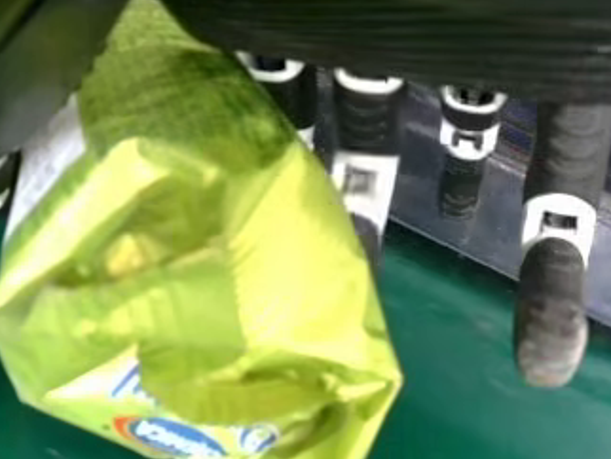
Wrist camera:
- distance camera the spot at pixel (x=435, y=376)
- approximately 16.5 cm
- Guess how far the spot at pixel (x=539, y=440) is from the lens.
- approximately 14.9 cm
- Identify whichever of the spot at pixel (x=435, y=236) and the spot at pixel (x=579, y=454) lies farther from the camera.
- the spot at pixel (x=435, y=236)
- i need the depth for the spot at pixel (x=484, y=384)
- approximately 17.0 cm
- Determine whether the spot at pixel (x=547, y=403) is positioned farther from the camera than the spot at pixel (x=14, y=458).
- yes
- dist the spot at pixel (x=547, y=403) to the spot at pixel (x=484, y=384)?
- approximately 1.8 cm
